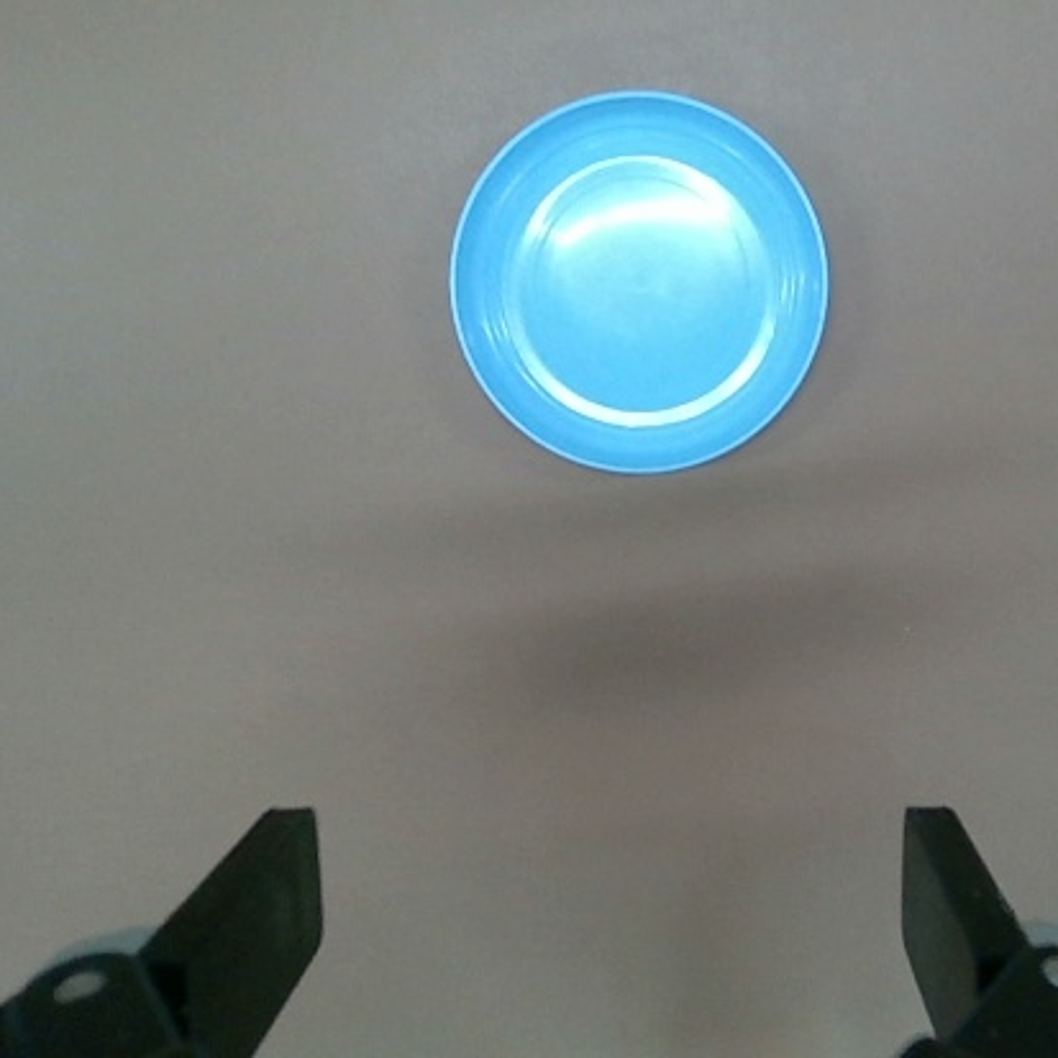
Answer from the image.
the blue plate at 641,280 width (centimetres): 19.7
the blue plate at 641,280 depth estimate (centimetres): 53.5
